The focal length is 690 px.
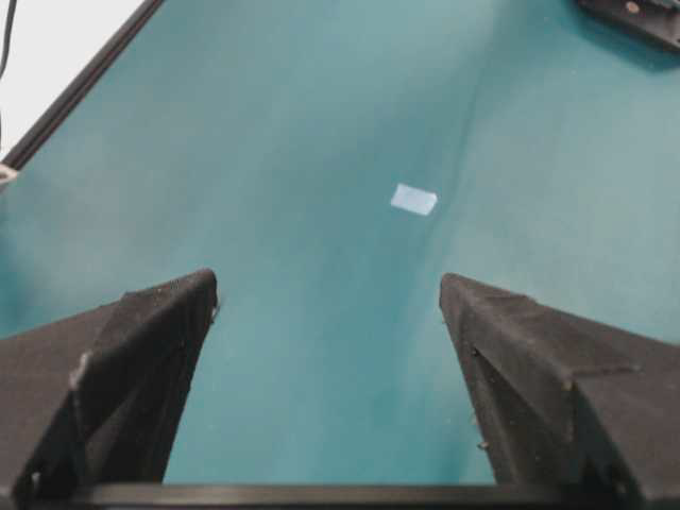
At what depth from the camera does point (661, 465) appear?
0.077m

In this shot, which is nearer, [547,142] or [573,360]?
[573,360]

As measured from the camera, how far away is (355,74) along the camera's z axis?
48.9 centimetres

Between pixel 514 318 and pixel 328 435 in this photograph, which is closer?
pixel 514 318

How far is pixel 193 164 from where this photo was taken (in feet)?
1.404

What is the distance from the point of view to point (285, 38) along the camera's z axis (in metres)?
0.492

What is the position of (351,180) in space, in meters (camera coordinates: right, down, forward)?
(0.010, -0.055, 0.447)

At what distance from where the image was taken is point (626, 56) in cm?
55.8

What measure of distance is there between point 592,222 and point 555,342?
399mm

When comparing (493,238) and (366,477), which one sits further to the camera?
(493,238)

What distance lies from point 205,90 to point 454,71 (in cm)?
18.4

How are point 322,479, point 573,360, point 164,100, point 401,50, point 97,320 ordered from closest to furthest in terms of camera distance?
point 573,360
point 97,320
point 322,479
point 164,100
point 401,50

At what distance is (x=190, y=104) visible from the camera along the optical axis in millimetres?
448

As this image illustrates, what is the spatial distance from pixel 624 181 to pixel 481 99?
0.118 meters

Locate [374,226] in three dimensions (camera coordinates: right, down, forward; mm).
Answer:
(25, -24, 434)

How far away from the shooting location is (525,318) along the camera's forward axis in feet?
0.371

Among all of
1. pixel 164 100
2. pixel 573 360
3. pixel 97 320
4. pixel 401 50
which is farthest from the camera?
pixel 401 50

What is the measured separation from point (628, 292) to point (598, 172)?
0.312ft

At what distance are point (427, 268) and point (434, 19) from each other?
0.718ft

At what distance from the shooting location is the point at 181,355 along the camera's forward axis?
0.442ft

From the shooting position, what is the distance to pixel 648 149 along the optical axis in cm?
51.5

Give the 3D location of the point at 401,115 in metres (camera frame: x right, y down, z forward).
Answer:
(0.046, -0.104, 0.481)

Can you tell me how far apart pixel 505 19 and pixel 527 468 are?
50.0 cm
